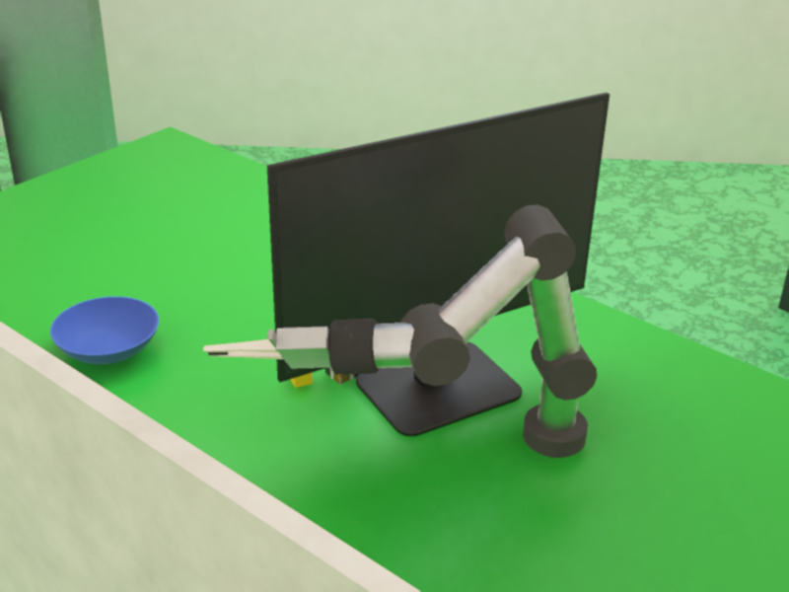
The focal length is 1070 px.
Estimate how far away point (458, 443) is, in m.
1.548
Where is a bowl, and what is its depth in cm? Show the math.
Position in the image: (105, 329)
Edges: (50, 330), (156, 330)
Size in the image = 156 - 50 = 106 px
Physical size ≈ 16.4 cm
Distance = focal length · physical size / size in the image = 1070 · 16.4 / 106 = 165.5 cm
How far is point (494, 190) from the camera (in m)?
1.512
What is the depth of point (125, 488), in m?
0.811
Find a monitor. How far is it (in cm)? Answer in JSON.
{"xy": [427, 236], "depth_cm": 149.0}
